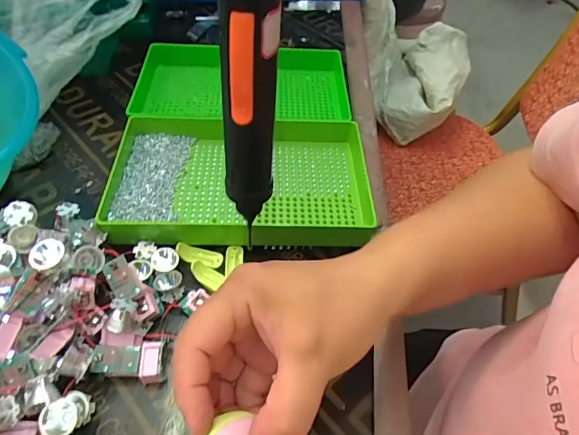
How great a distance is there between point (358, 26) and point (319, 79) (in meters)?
0.169

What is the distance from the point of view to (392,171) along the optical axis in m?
0.864

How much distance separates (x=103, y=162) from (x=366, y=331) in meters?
0.361

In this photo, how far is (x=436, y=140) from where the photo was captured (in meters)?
0.911

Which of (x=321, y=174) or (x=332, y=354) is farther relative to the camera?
(x=321, y=174)

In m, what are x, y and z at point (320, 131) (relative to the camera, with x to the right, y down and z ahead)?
(0.034, -0.095, 0.474)

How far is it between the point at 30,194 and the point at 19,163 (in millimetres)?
42

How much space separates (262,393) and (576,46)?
92.0 cm

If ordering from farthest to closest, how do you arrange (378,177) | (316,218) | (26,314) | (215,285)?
(378,177)
(316,218)
(215,285)
(26,314)

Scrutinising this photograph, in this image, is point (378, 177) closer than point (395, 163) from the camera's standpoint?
Yes

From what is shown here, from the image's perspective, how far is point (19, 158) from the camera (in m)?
0.447

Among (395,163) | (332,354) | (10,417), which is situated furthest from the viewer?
(395,163)

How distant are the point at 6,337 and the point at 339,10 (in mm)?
664

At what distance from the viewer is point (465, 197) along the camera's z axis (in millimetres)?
312

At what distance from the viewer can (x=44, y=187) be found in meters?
0.438

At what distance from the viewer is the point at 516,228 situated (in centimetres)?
30.5

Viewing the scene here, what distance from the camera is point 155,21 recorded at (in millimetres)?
628

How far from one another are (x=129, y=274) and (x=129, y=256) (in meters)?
0.043

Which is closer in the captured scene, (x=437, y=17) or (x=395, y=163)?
(x=395, y=163)

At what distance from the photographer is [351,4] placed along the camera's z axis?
2.277 ft

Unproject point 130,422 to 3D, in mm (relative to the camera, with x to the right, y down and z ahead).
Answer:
(-113, 146, 306)

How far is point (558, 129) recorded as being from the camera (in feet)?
0.973

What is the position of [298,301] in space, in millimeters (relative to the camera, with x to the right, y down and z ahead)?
(5, 44, 223)
